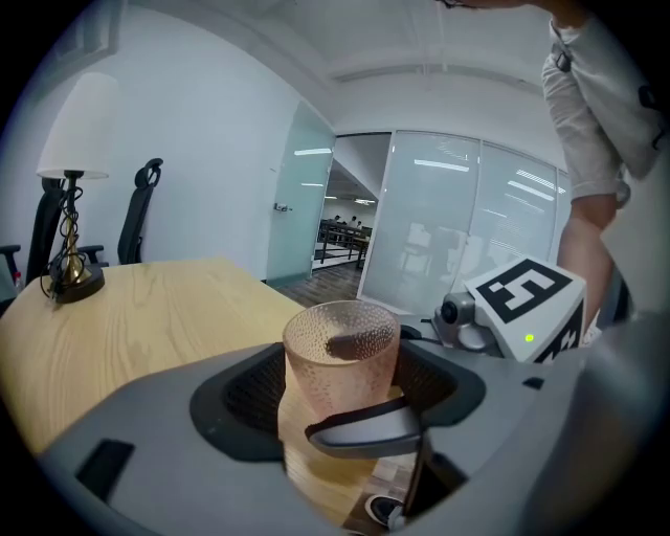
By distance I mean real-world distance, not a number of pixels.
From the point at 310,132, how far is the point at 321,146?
0.270 meters

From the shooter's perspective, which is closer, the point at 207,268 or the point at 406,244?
the point at 207,268

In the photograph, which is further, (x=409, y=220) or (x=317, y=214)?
(x=317, y=214)

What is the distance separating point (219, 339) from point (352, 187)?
14.127 feet

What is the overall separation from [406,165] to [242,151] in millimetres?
1767

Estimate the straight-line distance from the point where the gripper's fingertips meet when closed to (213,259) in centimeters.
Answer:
51.9

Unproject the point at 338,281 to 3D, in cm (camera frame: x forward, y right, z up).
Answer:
(273.1, 1.1, -24.2)

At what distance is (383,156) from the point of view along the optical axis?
2.603 meters

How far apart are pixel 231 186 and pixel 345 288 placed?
199.4cm

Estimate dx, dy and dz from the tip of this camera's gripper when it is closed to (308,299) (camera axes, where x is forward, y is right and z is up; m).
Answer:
(1.766, -0.368, -0.344)

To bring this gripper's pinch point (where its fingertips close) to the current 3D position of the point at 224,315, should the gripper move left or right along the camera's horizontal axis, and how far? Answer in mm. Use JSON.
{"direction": "left", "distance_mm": 185}

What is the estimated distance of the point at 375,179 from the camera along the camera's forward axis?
3.610m

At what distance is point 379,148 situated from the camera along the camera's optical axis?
2.305 meters

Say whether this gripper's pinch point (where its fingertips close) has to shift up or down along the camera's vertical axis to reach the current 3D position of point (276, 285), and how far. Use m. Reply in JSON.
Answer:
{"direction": "down", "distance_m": 0.184}

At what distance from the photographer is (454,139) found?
4.248 feet

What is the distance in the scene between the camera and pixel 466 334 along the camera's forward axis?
8.7 cm

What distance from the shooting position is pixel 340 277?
2.896m

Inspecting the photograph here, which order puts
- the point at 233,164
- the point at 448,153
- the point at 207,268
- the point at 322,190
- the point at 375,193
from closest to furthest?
the point at 207,268, the point at 233,164, the point at 448,153, the point at 322,190, the point at 375,193

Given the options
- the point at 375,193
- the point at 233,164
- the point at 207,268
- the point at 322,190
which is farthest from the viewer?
the point at 375,193

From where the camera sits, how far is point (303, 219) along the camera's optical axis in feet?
6.769

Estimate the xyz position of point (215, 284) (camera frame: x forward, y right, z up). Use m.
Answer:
(0.290, -0.264, -0.037)

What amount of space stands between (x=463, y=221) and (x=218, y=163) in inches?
95.43

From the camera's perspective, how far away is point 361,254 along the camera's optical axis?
13.276 feet

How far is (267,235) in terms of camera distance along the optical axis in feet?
5.481

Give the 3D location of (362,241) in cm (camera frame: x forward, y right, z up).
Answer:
(360.6, 57.1, 60.1)

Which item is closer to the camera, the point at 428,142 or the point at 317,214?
the point at 428,142

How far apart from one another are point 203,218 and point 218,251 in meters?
0.333
